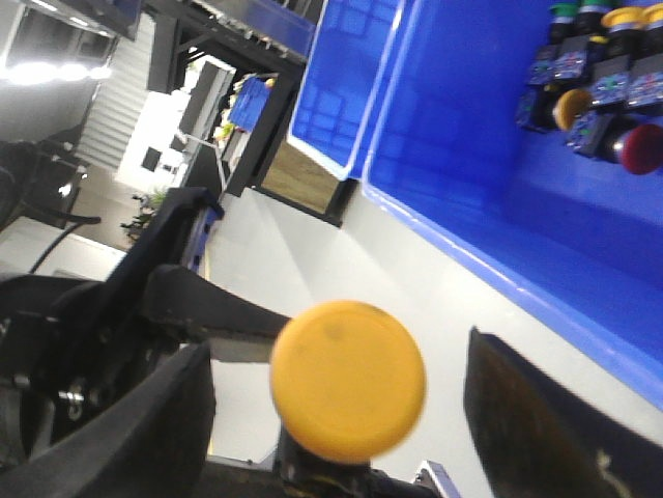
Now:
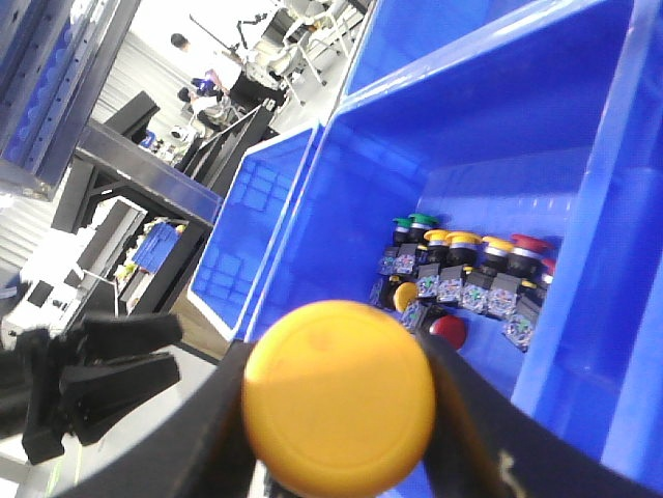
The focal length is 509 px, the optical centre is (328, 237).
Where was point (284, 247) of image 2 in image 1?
[404, 59]
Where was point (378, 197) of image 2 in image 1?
out of view
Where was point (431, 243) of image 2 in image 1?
[614, 29]
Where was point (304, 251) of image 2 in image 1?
[429, 62]
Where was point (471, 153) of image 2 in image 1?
out of view
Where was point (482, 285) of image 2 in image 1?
out of view
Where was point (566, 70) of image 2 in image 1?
out of view
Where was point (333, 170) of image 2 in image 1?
out of view
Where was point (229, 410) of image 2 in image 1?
on the gripper
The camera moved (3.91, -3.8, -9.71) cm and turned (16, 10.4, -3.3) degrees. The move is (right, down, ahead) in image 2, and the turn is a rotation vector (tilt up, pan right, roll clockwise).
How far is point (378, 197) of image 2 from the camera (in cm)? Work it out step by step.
Same point in image 1: out of view, so can't triangulate
Depth ≈ 66.6 cm
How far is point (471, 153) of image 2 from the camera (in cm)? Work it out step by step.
Same point in image 1: out of view, so can't triangulate
Depth ≈ 58.7 cm
